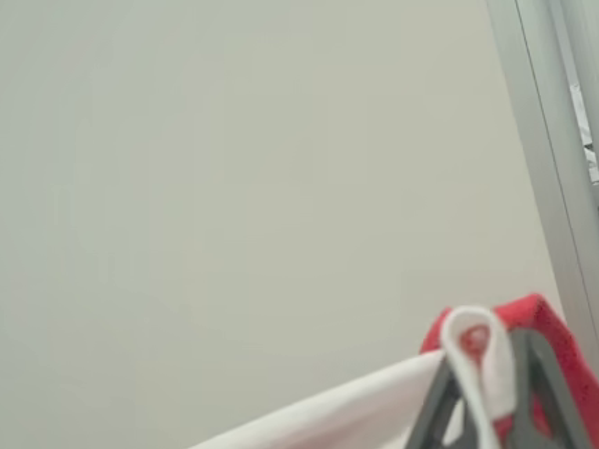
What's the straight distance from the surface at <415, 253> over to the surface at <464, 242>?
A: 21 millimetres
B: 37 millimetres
B
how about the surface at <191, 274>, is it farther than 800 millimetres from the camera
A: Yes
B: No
B
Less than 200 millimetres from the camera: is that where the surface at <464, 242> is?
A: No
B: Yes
A
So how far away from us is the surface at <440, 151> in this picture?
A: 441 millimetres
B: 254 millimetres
A
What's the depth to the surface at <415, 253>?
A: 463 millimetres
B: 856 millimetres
A
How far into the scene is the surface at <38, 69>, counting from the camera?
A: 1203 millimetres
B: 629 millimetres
B
